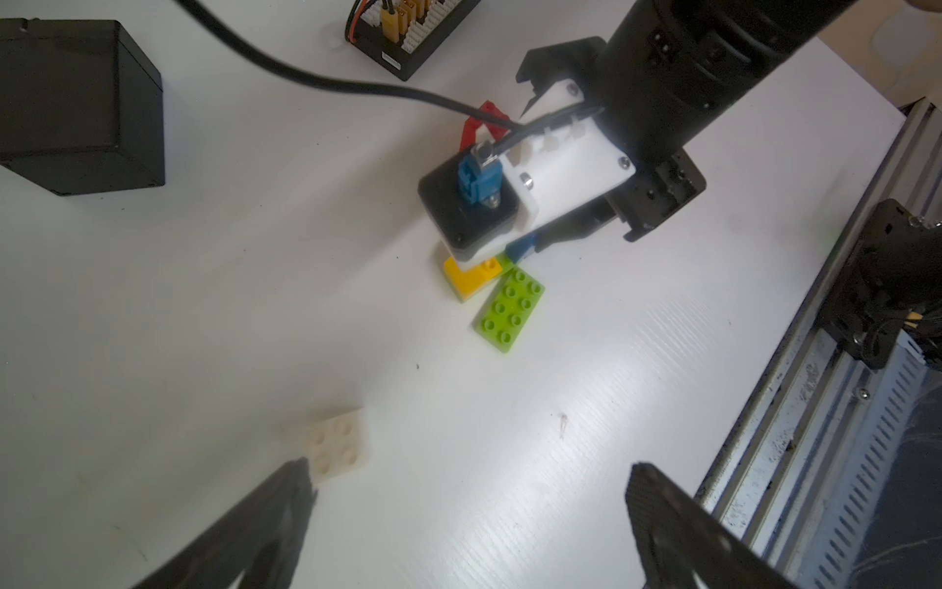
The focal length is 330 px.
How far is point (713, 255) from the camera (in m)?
0.326
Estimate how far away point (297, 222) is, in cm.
26.5
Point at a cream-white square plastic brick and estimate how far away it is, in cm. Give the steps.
Position in the image: (335, 436)
Endpoints: (308, 455), (364, 437)
Size in pixels = sqrt((364 - 308)^2 + (455 - 437)^2) = 59 px
Real size ≈ 3.3 cm
Distance from the camera = focal length * real size / size in pixels = 330 * 3.3 / 59 = 18.5 cm
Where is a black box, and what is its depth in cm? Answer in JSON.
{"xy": [80, 80], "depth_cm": 21.7}
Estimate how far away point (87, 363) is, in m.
0.220
